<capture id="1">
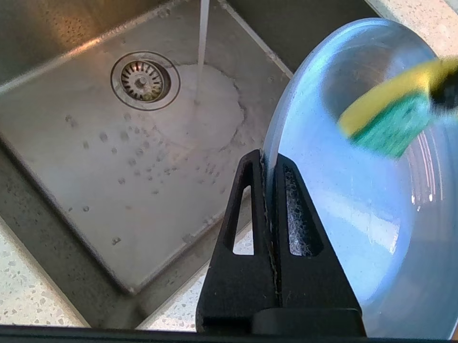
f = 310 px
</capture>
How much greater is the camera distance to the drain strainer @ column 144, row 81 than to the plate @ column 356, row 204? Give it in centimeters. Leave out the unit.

39.7

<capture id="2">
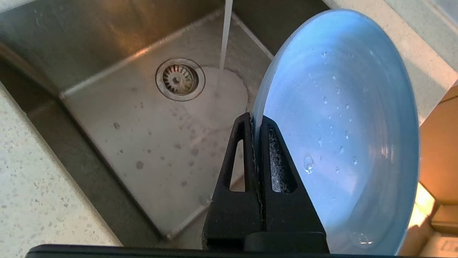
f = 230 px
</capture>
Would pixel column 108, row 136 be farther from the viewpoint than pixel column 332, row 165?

yes

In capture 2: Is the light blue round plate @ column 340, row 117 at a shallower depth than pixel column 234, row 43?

yes

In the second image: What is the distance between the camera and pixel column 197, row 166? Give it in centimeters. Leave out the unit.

53.4

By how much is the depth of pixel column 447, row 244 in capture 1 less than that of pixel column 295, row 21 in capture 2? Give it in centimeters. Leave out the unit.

30.4

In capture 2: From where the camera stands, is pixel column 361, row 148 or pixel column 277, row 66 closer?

pixel column 277, row 66

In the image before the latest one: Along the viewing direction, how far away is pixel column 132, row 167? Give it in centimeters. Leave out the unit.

52.9

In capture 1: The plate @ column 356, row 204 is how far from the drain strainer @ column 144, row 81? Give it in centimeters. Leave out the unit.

50.0

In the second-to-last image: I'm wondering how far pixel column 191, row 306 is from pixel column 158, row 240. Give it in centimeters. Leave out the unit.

24.9

